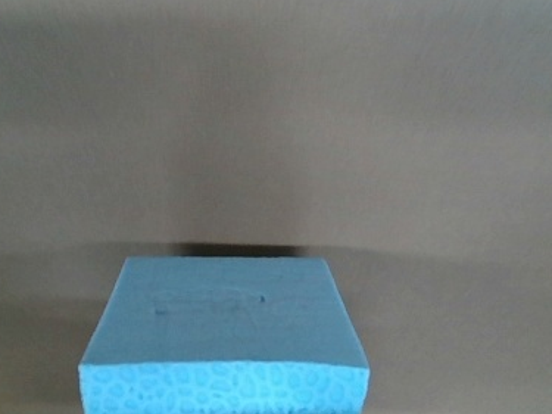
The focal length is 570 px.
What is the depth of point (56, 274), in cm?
19.4
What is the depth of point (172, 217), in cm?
18.5
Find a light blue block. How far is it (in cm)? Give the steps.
Pixel: (225, 369)
Opposite edges: (84, 408), (359, 408)
Size in pixels = 359 - 84 = 275 px
Real size ≈ 5.7 cm
Depth = focal length * real size / size in pixels = 570 * 5.7 / 275 = 11.8 cm
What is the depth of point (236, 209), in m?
0.18
